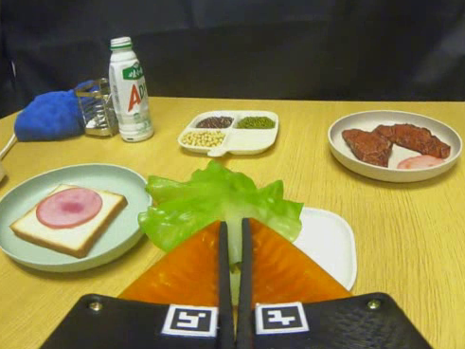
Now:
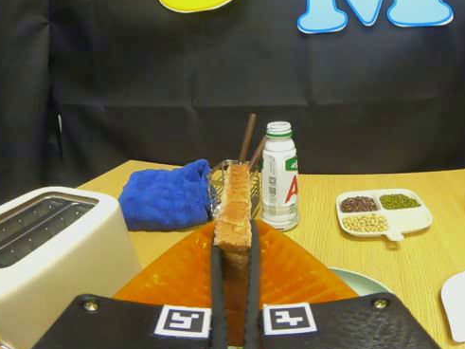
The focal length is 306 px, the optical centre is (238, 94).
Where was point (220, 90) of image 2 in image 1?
[122, 24]
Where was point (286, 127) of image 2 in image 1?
[126, 40]
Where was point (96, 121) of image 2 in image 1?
[36, 63]
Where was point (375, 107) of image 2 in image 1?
[254, 32]
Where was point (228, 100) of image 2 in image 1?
[128, 30]
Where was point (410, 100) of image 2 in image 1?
[291, 24]
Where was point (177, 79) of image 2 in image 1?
[91, 17]
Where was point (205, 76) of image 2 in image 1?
[110, 12]
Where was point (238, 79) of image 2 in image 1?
[135, 12]
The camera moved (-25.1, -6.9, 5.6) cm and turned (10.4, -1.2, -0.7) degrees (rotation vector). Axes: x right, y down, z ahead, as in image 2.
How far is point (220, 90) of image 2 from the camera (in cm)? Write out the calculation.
In image 1: (122, 24)
Lens distortion: too large to triangulate
Depth ≈ 74.5 cm
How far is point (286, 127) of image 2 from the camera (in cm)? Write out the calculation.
In image 1: (126, 40)
Lens distortion: too large to triangulate
Depth ≈ 44.8 cm
